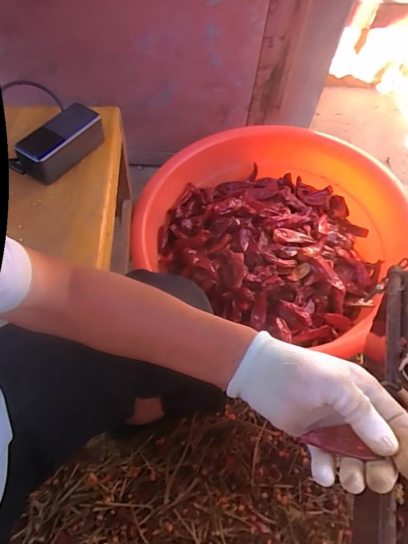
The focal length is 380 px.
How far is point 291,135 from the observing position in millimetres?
896

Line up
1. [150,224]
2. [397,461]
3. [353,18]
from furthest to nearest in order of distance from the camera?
[353,18], [150,224], [397,461]

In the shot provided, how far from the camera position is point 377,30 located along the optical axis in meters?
1.108

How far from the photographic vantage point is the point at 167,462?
2.340 ft

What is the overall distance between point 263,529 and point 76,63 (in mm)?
1006

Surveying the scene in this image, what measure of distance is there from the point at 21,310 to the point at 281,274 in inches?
19.57

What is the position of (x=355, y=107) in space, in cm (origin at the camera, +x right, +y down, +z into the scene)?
(49.6, -53.8, 123.3)

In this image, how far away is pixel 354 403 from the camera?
0.898 feet

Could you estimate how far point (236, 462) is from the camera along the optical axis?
0.697m

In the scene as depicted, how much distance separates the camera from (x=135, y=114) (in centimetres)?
96.3

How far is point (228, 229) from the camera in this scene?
82.0 cm

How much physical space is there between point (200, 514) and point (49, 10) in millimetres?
999

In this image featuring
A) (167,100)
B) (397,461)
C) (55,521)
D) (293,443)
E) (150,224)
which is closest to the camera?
(397,461)

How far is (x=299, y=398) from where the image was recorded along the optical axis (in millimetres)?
292

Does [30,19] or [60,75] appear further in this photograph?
[60,75]

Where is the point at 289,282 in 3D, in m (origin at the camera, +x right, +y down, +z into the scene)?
(0.166, 0.021, 0.733)

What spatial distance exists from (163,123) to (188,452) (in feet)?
2.566

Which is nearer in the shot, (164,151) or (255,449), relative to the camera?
(255,449)

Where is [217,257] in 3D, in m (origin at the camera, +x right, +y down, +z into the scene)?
(0.028, -0.031, 0.787)

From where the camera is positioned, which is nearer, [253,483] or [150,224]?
[253,483]

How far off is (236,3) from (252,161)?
331 millimetres

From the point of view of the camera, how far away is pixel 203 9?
0.756 meters

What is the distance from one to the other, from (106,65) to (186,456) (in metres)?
0.853
